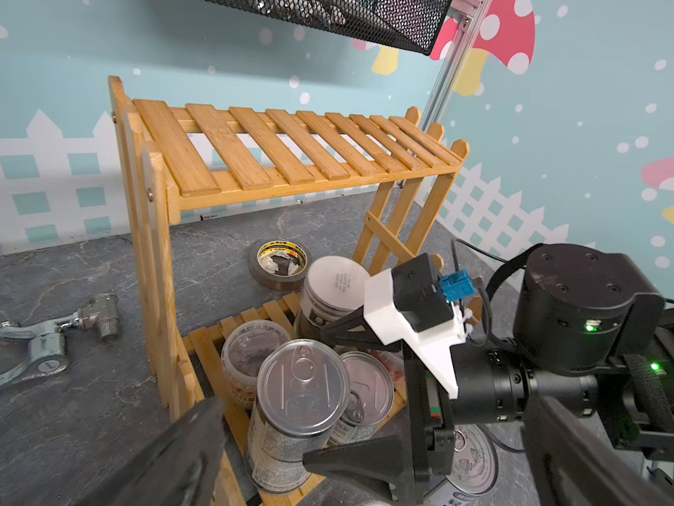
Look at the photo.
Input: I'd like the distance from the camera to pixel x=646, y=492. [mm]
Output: ~56 mm
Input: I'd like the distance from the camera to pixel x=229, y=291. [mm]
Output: ~482 mm
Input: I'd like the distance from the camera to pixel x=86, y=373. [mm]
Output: ~362 mm
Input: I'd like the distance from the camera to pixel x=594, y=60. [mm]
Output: ~534 mm
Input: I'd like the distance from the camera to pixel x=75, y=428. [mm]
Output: ~327 mm
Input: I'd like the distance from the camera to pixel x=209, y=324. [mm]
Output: ~438 mm
